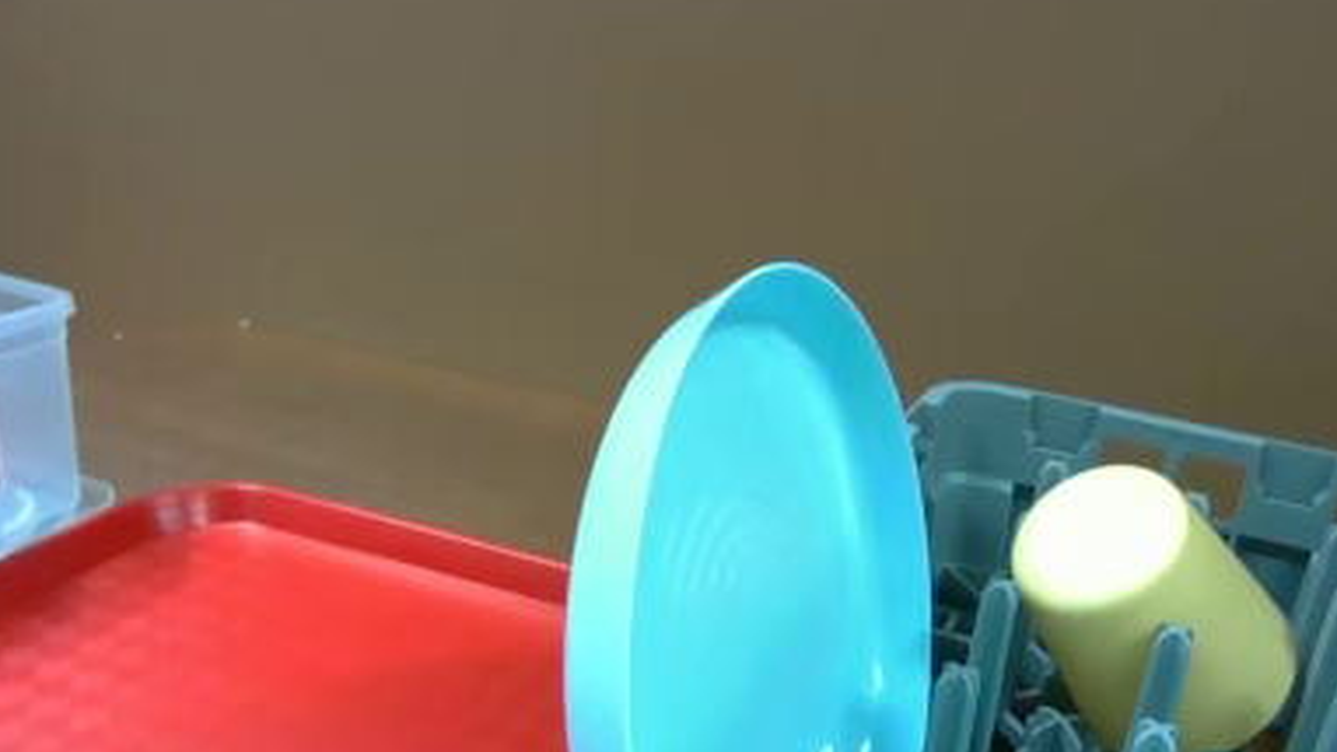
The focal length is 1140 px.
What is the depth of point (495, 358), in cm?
72.3
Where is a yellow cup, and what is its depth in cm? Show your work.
Location: (1128, 568)
Endpoints: (1056, 487), (1239, 743)
Span in the image = sqrt((1239 - 1056)^2 + (743 - 487)^2) = 315 px
Real span: about 9.9 cm
Distance = focal length * real span / span in the image = 1140 * 9.9 / 315 = 35.8 cm
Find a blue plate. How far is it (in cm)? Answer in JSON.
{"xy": [747, 617], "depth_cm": 30.1}
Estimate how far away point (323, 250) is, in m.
0.74
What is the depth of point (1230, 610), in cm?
34.8
